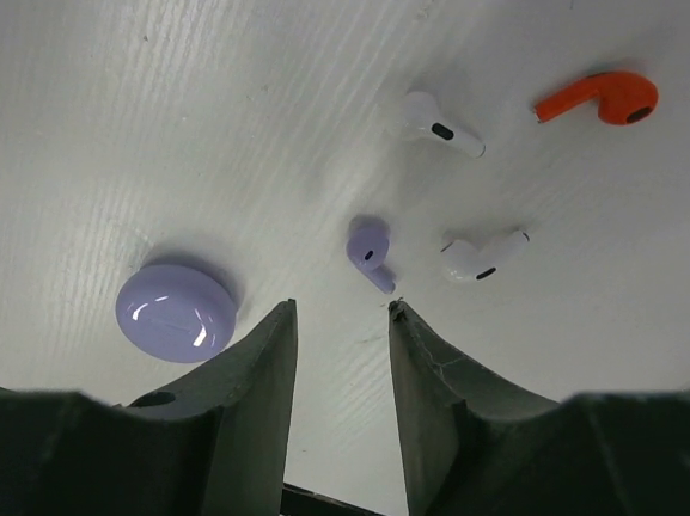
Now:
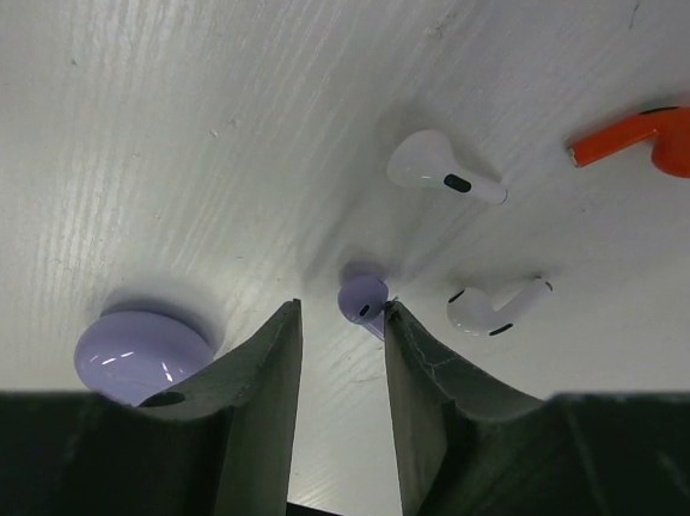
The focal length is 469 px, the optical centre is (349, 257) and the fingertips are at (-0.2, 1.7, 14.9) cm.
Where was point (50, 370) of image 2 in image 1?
[92, 323]
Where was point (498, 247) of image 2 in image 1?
[480, 199]
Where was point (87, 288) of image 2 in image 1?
[131, 244]
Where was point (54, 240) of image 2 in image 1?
[109, 196]
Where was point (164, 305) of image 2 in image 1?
[196, 259]
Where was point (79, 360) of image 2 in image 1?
[119, 309]
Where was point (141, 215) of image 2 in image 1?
[184, 172]
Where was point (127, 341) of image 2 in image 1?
[163, 290]
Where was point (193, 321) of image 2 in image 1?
[220, 276]
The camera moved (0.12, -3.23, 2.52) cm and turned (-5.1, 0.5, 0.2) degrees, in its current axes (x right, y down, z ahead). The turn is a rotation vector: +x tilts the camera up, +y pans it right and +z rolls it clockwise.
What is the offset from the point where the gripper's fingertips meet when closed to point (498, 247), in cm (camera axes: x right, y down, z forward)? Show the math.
Match in image 1: (480, 199)
Lens distortion: small
Without the rotation = (480, 199) rotated by (5.1, -0.5, -0.2) degrees = (477, 156)
Shift in y = 156 - 247 = -91 px
Pixels from centre = 156 - 257 = -101 px
Depth = (focal length * move down - pixels from centre * move ahead) / shift = (469 * (-3.23) - (-101) * 2.52) / (-91) = (-1514.87 - (-254.52)) / (-91) = -1260.35 / (-91) = 13.8 cm
Right of the camera = (x - centre x) * depth / focal length = (498 - 349) * 13.8 / 469 = 4.4 cm
Down from the camera = (y - centre y) * depth / focal length = (247 - 257) * 13.8 / 469 = -0.3 cm
From the fingertips = (right, down, depth) - fingertips = (4.4, -0.3, 13.8) - (-0.2, 1.7, 14.9) = (4.6, -2.0, -1.1) cm
Between the fingers? no
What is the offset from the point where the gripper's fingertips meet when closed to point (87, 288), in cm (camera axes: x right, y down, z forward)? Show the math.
Match in image 1: (131, 244)
Lens distortion: small
Without the rotation = (131, 244) rotated by (5.1, -0.5, -0.2) degrees = (124, 203)
Shift in y = 203 - 288 = -85 px
Pixels from centre = 203 - 257 = -54 px
Depth = (focal length * move down - pixels from centre * move ahead) / shift = (469 * (-3.23) - (-54) * 2.52) / (-85) = (-1514.87 - (-136.08)) / (-85) = -1378.79 / (-85) = 16.2 cm
Right of the camera = (x - centre x) * depth / focal length = (87 - 349) * 16.2 / 469 = -9.0 cm
Down from the camera = (y - centre y) * depth / focal length = (288 - 257) * 16.2 / 469 = 1.1 cm
From the fingertips = (right, down, depth) - fingertips = (-9.0, 1.1, 16.2) - (-0.2, 1.7, 14.9) = (-8.8, -0.6, 1.3) cm
Between the fingers? no
